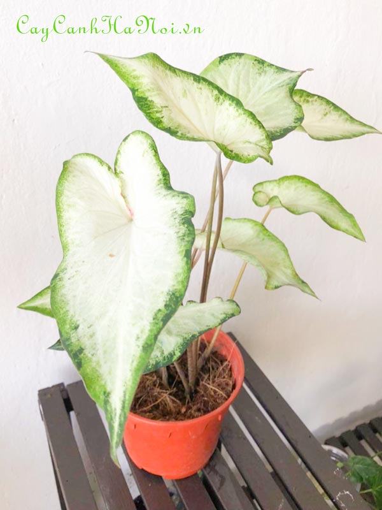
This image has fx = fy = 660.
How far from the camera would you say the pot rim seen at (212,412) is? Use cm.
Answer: 71.9 cm
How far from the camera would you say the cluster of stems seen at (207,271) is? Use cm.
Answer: 69.2 cm
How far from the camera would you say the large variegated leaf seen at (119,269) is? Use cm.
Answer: 52.5 cm
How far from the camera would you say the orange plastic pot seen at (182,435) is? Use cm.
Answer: 72.3 cm
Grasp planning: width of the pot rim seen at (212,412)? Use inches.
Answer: 4.5 in
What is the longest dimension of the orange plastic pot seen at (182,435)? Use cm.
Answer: 16.8 cm
